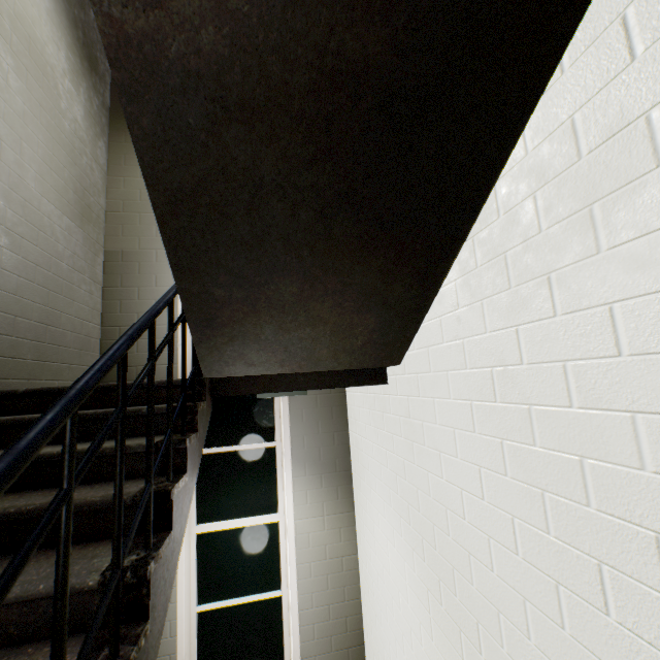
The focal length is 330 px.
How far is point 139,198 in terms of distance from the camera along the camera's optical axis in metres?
4.36

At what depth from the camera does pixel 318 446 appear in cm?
428

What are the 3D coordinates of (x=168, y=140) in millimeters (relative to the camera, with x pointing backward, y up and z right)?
(-1182, 678, -578)

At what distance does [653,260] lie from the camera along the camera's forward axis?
3.02 feet

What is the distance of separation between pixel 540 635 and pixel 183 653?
406 centimetres

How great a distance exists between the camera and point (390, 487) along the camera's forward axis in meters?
2.97

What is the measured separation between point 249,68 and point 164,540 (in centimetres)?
180

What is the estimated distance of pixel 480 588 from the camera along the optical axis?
174 cm

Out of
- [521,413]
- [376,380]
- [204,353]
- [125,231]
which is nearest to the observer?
[521,413]

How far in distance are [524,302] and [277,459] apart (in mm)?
3750

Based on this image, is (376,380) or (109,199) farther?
(109,199)

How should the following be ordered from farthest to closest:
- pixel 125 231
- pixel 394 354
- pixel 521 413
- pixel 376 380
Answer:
pixel 125 231 → pixel 376 380 → pixel 394 354 → pixel 521 413

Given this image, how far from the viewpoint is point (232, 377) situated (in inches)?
106

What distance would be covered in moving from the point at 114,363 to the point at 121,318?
11.8ft

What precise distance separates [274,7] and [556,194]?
1.11 meters

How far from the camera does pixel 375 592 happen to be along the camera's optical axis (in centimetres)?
350

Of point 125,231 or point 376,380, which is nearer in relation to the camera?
point 376,380

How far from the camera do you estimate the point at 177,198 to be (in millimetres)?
1347

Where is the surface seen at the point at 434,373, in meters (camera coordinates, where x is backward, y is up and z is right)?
(-2.12, -0.28, 0.67)

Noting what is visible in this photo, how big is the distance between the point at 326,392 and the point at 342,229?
3.12m

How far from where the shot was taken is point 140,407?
2.06 meters

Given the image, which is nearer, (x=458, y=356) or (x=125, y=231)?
(x=458, y=356)

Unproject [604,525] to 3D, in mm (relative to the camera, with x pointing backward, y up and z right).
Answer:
(-1081, -640, 900)
